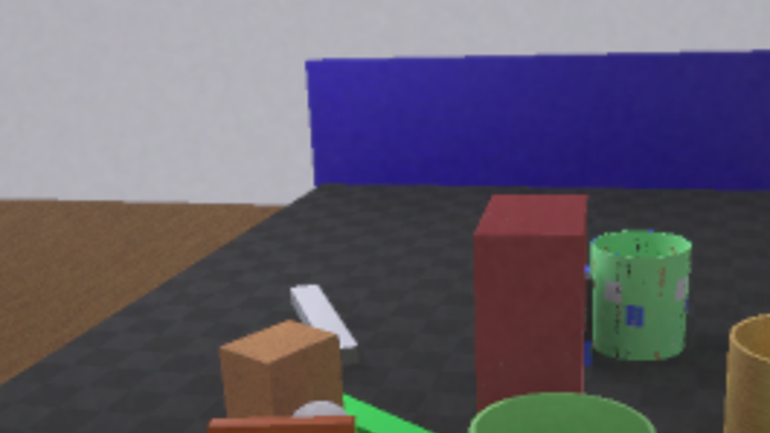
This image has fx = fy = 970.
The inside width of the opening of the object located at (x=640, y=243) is 7.2 centimeters.
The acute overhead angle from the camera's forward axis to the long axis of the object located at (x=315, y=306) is 14 degrees.
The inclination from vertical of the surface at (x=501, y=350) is 0 degrees.
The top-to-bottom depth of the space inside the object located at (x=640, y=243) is 7.6 centimeters.
